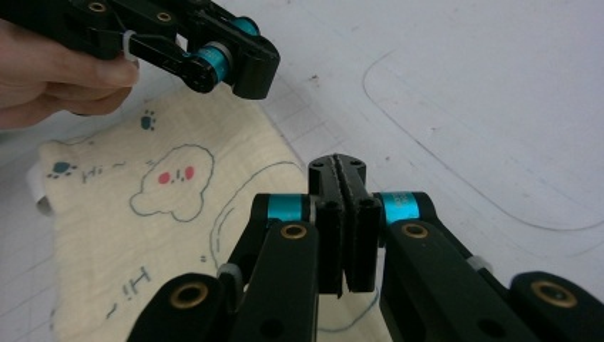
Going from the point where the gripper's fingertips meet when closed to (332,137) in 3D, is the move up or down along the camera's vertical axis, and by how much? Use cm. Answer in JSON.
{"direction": "up", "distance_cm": 2.6}

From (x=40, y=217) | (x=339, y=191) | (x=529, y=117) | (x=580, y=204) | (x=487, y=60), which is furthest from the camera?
(x=40, y=217)

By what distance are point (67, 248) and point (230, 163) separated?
4.05 inches

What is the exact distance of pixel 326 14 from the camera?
25.2 centimetres

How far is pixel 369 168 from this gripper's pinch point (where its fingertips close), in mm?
55

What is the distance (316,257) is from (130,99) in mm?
256

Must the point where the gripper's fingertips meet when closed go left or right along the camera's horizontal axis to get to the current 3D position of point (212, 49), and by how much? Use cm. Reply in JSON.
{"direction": "left", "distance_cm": 4.5}

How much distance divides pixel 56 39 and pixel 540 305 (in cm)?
17.5

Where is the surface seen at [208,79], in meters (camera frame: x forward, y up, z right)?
(0.122, 0.036, -0.037)

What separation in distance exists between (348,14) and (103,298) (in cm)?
24.9

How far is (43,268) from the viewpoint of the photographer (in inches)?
7.05

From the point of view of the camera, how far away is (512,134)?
15.1 cm

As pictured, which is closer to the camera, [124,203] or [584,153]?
[584,153]

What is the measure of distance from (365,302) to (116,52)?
5.73 inches

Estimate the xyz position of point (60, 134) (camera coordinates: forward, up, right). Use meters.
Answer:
(0.254, 0.030, -0.199)

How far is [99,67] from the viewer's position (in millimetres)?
132

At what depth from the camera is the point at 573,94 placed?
154 millimetres

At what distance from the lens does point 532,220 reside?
0.416ft

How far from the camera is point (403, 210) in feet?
0.246

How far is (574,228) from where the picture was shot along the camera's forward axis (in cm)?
12.1

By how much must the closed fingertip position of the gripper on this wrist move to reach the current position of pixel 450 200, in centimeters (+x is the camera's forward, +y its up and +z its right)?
(2.8, -0.7, 5.9)

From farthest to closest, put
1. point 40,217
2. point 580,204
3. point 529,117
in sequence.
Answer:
point 40,217 > point 529,117 > point 580,204

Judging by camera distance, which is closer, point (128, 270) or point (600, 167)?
point (600, 167)

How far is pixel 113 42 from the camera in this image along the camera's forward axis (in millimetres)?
120

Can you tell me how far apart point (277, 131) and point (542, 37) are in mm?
166

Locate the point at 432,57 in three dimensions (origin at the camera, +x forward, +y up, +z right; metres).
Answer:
(0.194, 0.071, 0.082)

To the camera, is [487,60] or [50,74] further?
[487,60]
